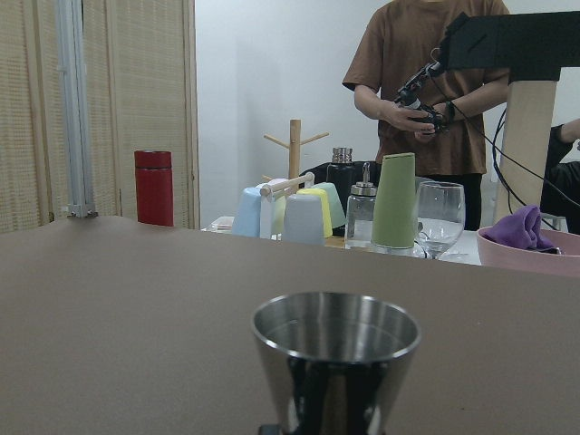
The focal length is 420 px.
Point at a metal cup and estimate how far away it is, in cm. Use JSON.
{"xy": [335, 351], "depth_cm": 14.0}
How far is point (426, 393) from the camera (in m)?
0.276
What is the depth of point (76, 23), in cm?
68.4
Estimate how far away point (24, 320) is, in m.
0.367
